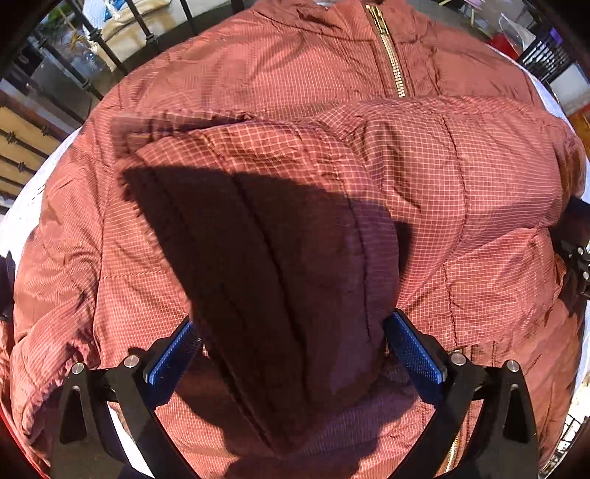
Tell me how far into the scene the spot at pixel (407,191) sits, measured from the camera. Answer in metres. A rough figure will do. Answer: It's about 0.10 metres away.
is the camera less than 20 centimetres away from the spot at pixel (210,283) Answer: Yes
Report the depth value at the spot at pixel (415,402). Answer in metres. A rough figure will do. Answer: Approximately 0.12 metres.
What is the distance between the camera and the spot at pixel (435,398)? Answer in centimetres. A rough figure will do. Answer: It's 5 centimetres away.
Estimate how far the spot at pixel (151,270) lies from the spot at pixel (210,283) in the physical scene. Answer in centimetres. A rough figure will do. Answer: Estimated: 7 centimetres.
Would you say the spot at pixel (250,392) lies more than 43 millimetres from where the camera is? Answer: Yes
